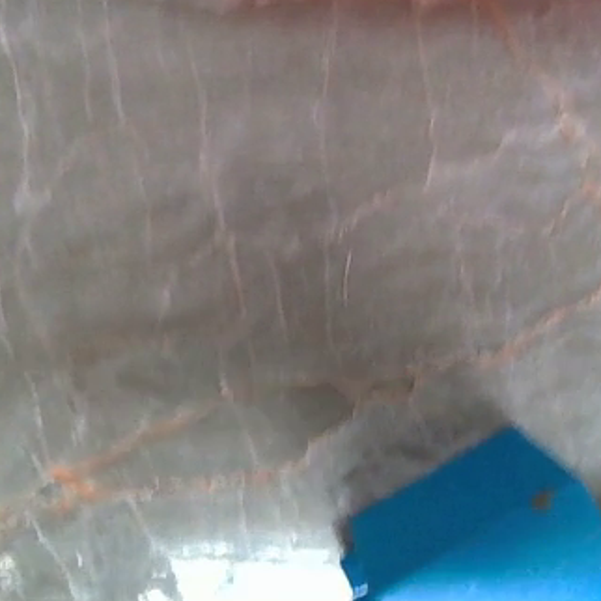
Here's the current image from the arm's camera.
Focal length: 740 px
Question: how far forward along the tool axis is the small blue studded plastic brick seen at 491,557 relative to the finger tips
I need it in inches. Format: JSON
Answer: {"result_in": 0.6}

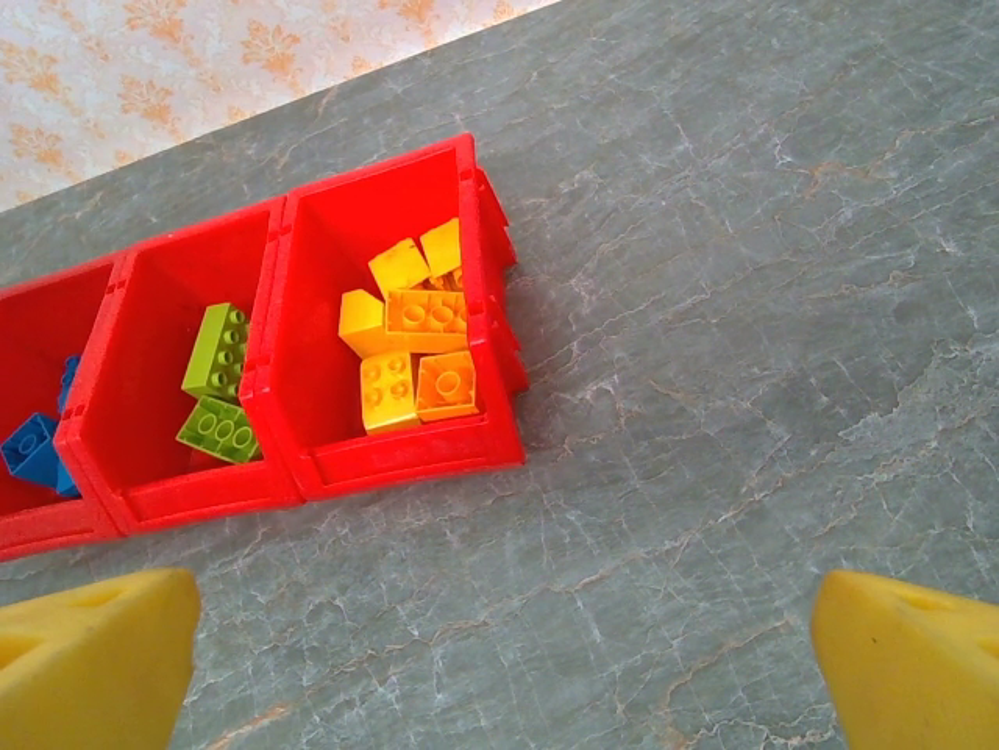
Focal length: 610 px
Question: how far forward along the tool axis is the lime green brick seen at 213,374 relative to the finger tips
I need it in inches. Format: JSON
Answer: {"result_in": 10.7}

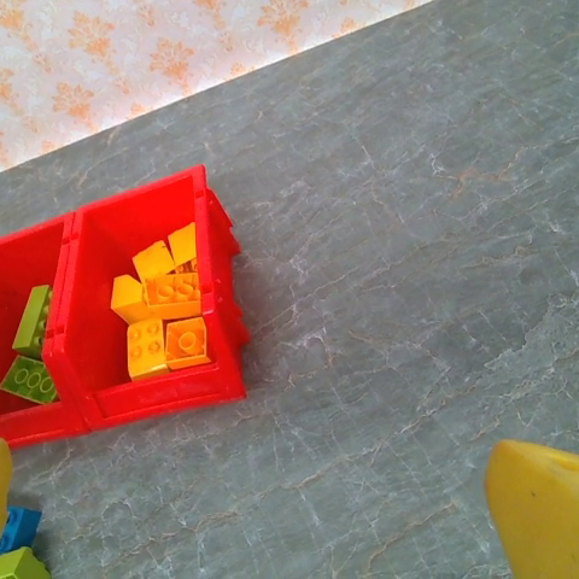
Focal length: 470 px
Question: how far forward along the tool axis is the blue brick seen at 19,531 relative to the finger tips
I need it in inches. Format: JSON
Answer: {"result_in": 6.1}

